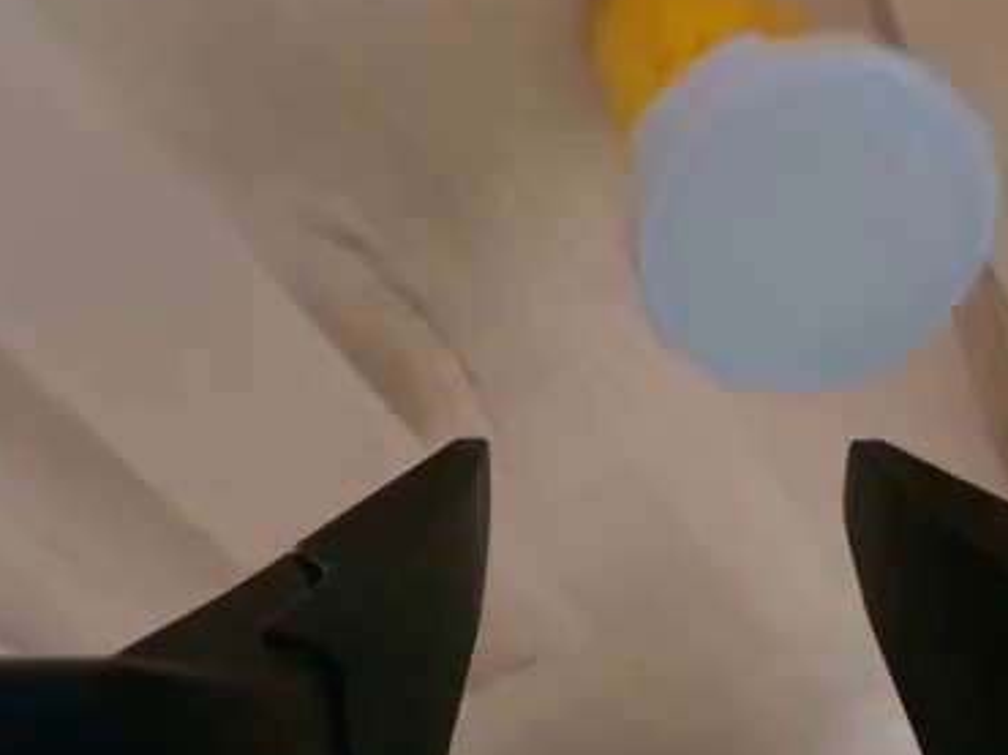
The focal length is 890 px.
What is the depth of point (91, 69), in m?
0.11
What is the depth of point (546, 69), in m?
0.12
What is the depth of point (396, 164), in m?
0.12
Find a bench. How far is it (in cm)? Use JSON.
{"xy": [55, 181], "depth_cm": 12.0}
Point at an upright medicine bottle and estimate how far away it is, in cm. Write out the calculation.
Position in the image: (813, 208)
Edge pixels: (639, 192), (980, 120)
Size in the image = sqrt((980 - 639)^2 + (192 - 120)^2) = 349 px
Real size: about 2.3 cm
Distance from the camera = focal length * real size / size in the image = 890 * 2.3 / 349 = 5.9 cm
